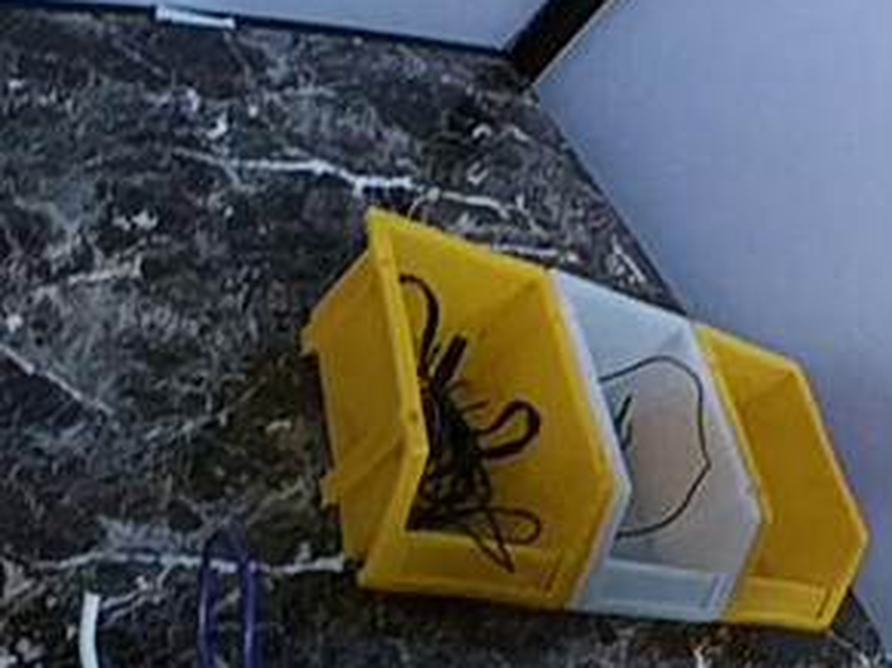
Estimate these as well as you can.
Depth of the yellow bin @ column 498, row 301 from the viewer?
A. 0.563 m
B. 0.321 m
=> A.
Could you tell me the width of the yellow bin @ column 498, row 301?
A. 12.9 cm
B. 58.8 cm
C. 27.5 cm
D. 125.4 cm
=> A.
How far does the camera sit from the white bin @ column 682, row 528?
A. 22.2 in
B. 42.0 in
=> A.
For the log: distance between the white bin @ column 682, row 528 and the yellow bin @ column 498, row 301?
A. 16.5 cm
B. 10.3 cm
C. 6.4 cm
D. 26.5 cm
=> A.
